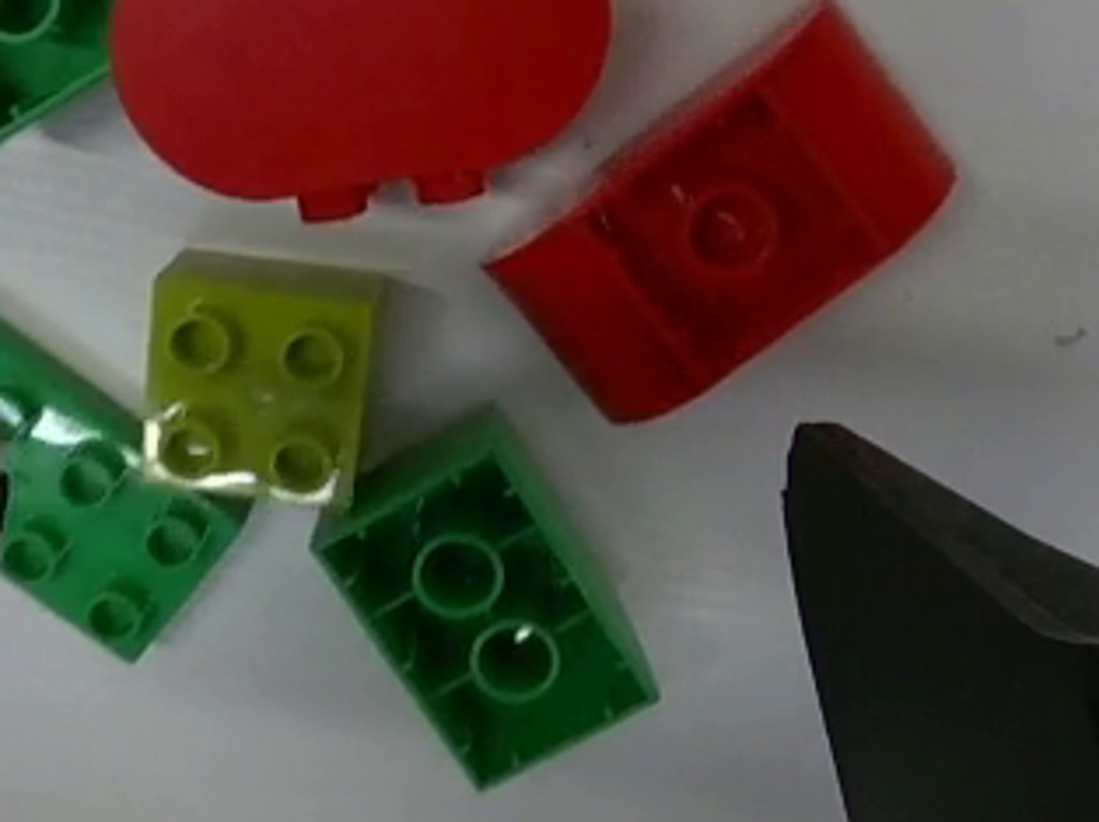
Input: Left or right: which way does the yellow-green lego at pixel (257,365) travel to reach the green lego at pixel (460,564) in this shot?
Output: Right.
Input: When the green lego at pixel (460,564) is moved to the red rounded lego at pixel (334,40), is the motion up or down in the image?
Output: Up.
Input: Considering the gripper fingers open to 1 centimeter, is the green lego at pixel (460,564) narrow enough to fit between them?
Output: No.
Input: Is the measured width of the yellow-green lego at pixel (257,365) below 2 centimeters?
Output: No.
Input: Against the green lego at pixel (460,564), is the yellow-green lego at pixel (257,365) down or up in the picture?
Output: Up.
